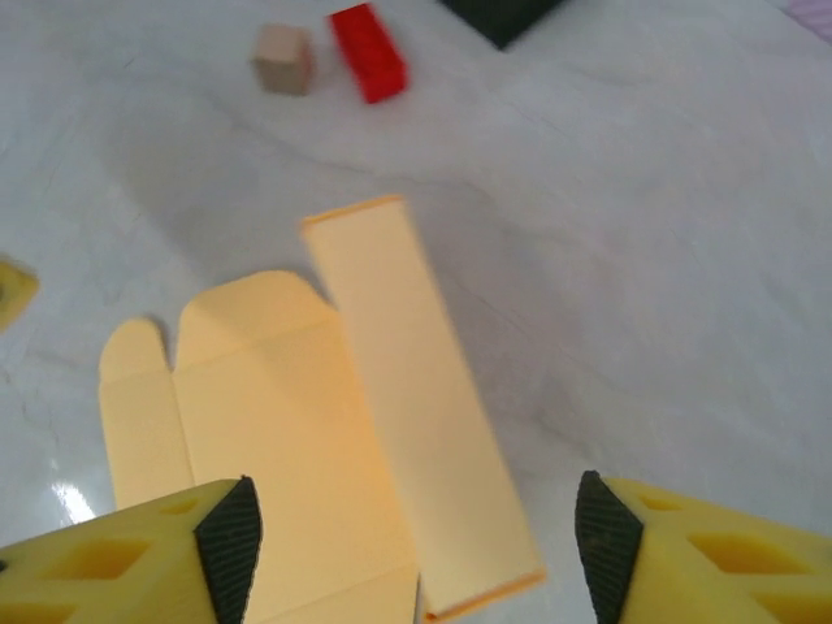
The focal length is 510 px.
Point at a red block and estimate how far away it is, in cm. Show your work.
Location: (368, 48)
Edge pixels: (348, 62), (392, 40)
Size in pixels = √((392 − 348)² + (62 − 40)²) = 49 px
Physical size ≈ 3.3 cm
Depth = focal length × physical size / size in pixels = 510 × 3.3 / 49 = 34.3 cm
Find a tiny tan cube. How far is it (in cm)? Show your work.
Location: (281, 59)
Edge pixels: (254, 55), (312, 62)
Size in pixels = √((312 − 254)² + (62 − 55)²) = 58 px
Physical size ≈ 3.9 cm
Depth = focal length × physical size / size in pixels = 510 × 3.9 / 58 = 34.3 cm
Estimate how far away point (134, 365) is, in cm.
29.0
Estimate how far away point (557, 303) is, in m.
0.302
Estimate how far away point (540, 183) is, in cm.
32.6
